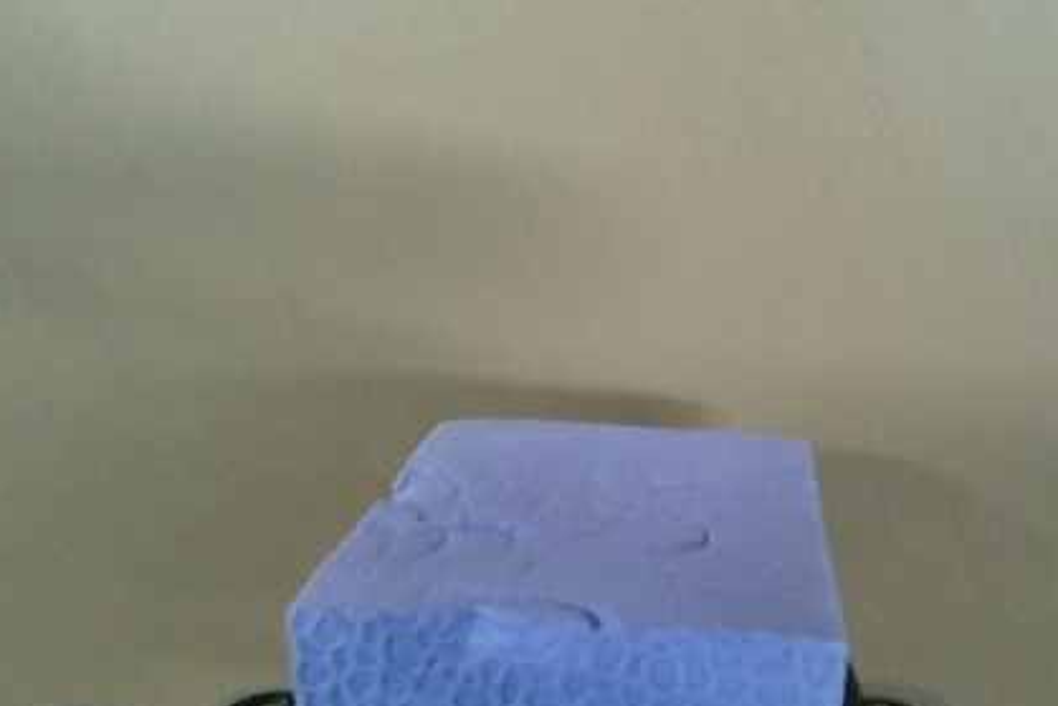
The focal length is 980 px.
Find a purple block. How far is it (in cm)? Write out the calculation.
Location: (568, 656)
Endpoints: (292, 652), (846, 652)
Apparent span = 846 - 292 = 554 px
Physical span ≈ 5.8 cm
Depth = focal length * physical span / apparent span = 980 * 5.8 / 554 = 10.3 cm
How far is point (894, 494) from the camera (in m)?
0.191
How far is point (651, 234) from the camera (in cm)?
18.4
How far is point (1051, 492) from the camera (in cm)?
19.0
